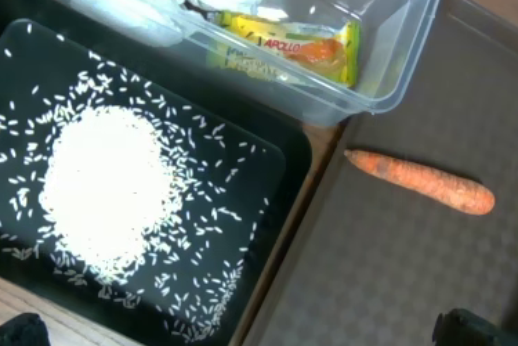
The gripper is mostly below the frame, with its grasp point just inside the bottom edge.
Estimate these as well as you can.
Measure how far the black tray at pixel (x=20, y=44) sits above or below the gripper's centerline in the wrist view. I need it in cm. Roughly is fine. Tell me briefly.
The black tray at pixel (x=20, y=44) is 1 cm up.
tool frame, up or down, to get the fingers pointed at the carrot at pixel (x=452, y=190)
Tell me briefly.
Move down.
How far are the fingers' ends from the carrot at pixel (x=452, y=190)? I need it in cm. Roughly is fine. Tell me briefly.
The gap is 34 cm.
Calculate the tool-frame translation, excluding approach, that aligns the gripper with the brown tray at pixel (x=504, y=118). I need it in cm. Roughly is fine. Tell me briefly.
You'd move 25 cm right and 6 cm down.
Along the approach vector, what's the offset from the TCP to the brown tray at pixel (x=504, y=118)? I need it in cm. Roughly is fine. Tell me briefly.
About 33 cm along the axis.
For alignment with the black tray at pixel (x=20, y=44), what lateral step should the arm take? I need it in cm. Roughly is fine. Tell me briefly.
Estimate: 17 cm left.
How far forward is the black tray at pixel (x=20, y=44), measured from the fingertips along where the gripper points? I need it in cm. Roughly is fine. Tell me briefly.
29 cm.
